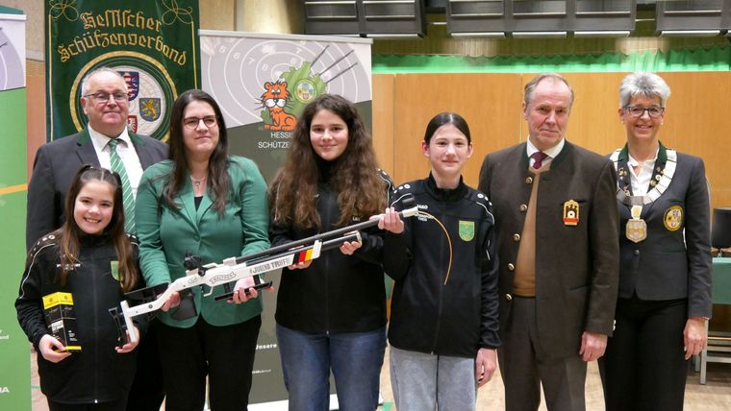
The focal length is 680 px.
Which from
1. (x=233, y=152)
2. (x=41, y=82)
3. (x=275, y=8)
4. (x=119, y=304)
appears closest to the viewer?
(x=119, y=304)

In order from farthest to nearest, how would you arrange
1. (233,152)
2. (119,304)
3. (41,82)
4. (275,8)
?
(275,8) > (41,82) > (233,152) > (119,304)

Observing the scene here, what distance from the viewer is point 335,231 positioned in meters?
2.31

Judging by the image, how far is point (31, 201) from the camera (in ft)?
8.82

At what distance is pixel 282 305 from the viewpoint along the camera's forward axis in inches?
102

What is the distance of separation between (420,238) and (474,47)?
252 inches

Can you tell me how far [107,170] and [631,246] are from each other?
6.62ft

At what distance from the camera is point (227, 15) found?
253 inches

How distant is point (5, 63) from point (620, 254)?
290 centimetres

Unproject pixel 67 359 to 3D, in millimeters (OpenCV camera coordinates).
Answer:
(-1048, 544, 2402)

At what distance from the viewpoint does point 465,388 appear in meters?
2.43

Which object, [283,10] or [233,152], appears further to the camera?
[283,10]

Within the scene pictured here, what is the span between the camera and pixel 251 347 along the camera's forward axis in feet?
8.41

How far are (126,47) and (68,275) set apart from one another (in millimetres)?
1768

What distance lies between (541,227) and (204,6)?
4.50m

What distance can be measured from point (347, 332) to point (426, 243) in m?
0.44

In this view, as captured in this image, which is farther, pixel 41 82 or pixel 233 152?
pixel 41 82

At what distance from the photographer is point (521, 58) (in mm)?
8273

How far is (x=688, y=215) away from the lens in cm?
270

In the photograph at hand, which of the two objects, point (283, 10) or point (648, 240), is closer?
point (648, 240)

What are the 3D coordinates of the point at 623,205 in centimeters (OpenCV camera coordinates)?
(101, 0, 268)

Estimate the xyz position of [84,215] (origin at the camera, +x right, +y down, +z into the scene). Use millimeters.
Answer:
(-1003, 36, 2434)

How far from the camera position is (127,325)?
7.63 ft
